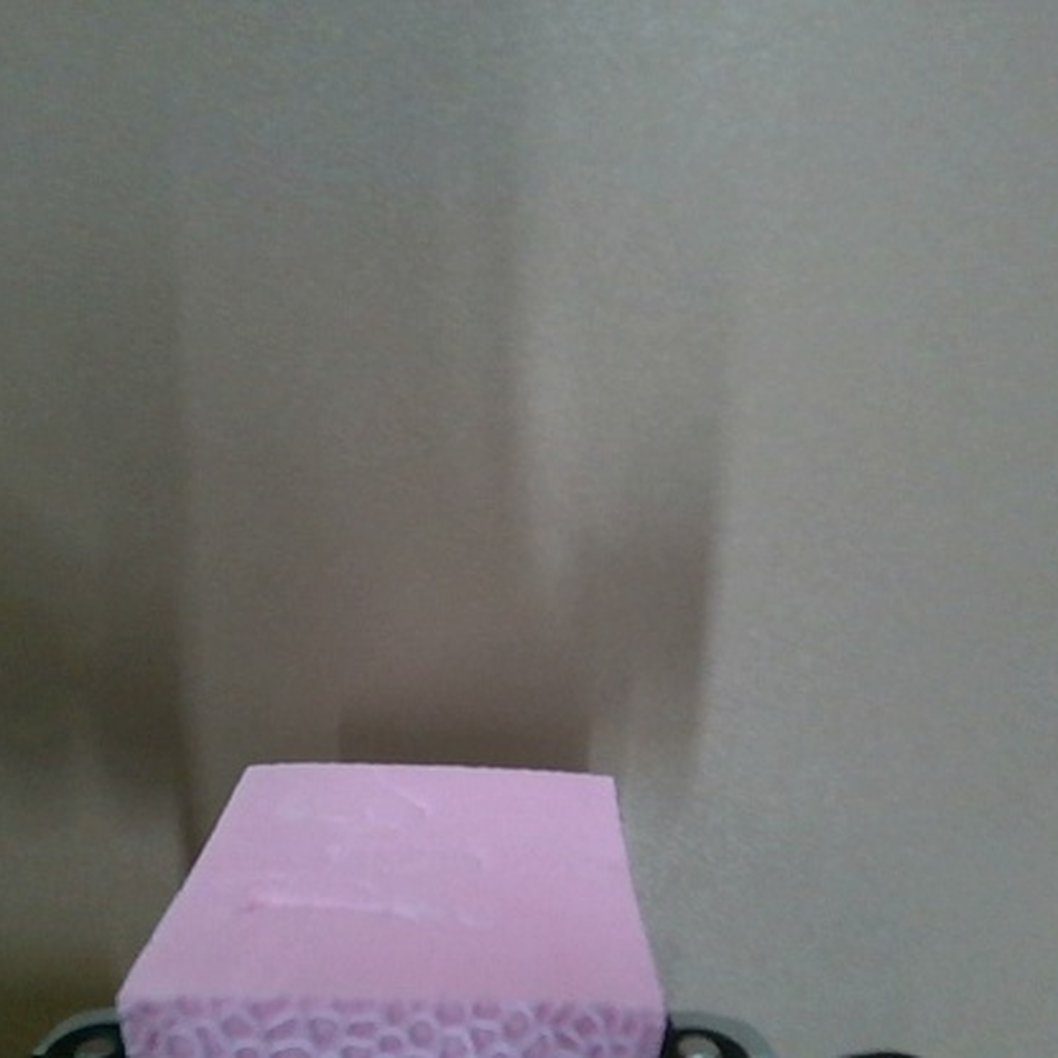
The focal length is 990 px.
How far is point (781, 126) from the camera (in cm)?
14.8
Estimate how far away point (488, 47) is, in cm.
14.5
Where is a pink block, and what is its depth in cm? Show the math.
Pixel: (393, 1005)
Endpoints: (121, 994), (659, 994)
Apparent size = 659 - 121 = 538 px
Real size: about 5.7 cm
Depth = focal length * real size / apparent size = 990 * 5.7 / 538 = 10.5 cm
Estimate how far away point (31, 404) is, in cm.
15.6
